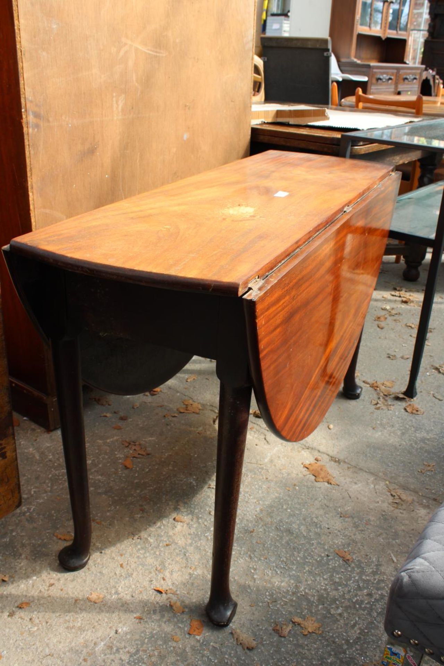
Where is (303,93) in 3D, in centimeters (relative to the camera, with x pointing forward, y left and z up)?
(420, -57, 168)

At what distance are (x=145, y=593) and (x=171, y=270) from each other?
87 centimetres

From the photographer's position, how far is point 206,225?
1.25m

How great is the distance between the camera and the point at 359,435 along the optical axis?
214 centimetres

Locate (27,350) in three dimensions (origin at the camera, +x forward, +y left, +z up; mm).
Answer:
(1991, 646, -57)

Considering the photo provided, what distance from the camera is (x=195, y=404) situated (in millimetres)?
2291

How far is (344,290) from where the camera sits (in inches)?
60.8

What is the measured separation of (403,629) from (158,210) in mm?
947

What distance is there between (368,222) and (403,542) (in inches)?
35.2

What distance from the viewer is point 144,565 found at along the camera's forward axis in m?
1.54

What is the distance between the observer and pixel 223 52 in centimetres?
223

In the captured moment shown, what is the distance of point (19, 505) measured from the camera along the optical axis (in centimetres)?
167

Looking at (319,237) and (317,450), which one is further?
(317,450)

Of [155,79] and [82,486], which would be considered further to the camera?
[155,79]

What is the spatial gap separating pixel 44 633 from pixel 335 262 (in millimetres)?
1068

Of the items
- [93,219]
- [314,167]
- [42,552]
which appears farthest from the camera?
[314,167]

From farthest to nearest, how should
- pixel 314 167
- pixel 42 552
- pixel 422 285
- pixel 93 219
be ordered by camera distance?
1. pixel 422 285
2. pixel 314 167
3. pixel 42 552
4. pixel 93 219

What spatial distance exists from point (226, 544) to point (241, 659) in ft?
0.82

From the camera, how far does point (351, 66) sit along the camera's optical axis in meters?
7.19

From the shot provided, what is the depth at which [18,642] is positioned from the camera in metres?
1.31

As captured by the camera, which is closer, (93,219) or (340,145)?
(93,219)

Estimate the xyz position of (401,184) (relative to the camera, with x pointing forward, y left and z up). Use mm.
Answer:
(4613, -1383, 1144)

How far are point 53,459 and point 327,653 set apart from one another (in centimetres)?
103
